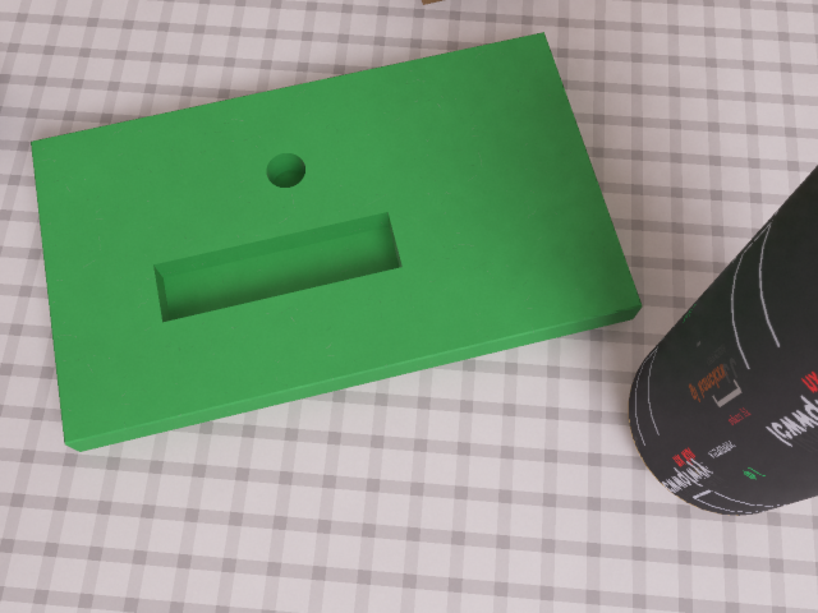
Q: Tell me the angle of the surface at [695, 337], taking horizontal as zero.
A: 90 degrees
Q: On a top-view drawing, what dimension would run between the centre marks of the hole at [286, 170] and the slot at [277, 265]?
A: 1.2 inches
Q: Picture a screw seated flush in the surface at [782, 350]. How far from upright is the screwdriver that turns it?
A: 90 degrees
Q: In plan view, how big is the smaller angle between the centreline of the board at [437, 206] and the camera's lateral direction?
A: 14 degrees
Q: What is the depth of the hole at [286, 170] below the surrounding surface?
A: 0.4 inches
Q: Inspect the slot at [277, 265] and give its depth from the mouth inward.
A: 0.4 inches
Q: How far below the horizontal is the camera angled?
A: 70 degrees
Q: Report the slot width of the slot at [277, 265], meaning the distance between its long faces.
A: 0.7 inches
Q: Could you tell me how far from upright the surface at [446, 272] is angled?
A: 90 degrees
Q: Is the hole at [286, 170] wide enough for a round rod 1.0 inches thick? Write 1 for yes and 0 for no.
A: 0
